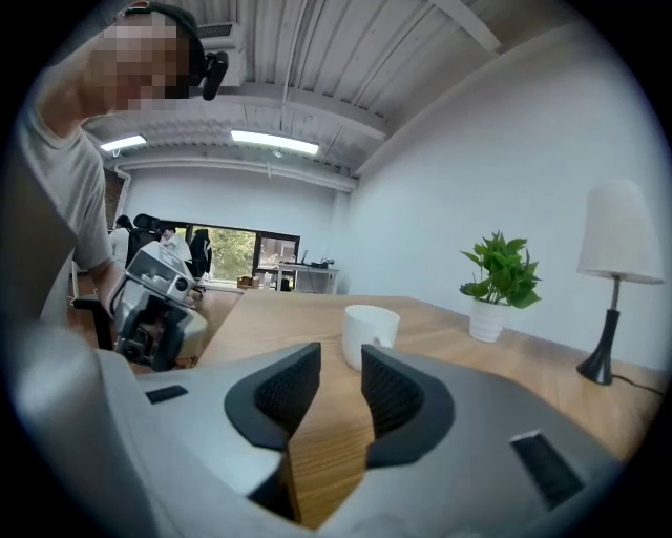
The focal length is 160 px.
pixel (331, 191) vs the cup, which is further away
Pixel (331, 191).
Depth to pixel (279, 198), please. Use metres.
3.14 m.
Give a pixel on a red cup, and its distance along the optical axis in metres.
Not in view.
